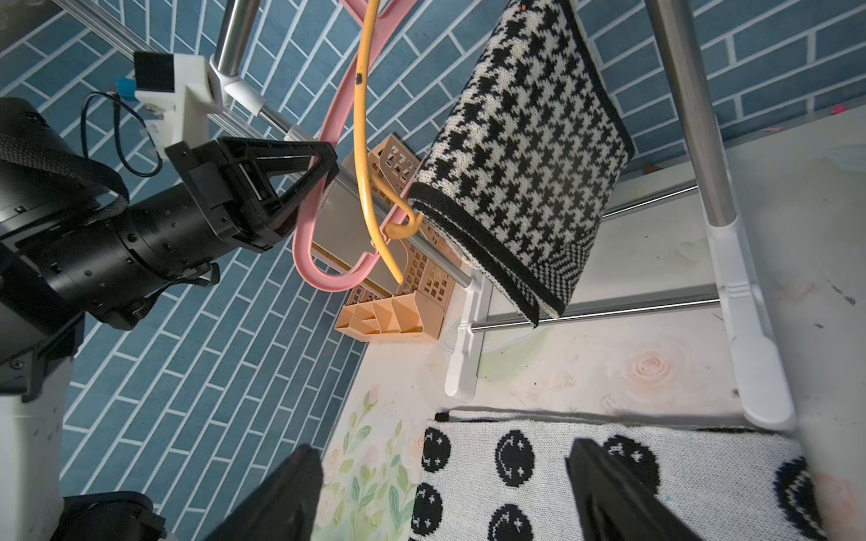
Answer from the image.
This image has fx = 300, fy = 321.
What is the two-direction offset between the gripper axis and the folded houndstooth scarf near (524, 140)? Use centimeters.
8.6 centimeters to the right, 6.7 centimeters up
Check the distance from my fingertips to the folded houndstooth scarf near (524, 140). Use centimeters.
About 28.8 centimeters
